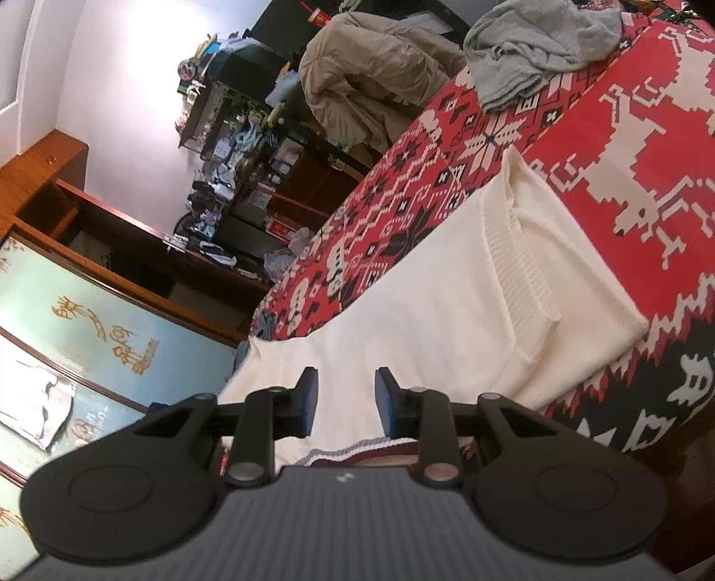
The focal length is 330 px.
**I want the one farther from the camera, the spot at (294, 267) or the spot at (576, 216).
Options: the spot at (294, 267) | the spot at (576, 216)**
the spot at (294, 267)

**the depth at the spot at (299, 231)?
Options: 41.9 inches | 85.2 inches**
85.2 inches

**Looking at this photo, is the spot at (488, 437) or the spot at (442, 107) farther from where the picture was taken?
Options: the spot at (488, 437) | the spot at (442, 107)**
the spot at (442, 107)

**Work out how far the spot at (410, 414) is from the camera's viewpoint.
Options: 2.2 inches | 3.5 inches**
3.5 inches

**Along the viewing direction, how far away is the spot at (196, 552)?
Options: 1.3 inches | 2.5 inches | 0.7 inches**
1.3 inches

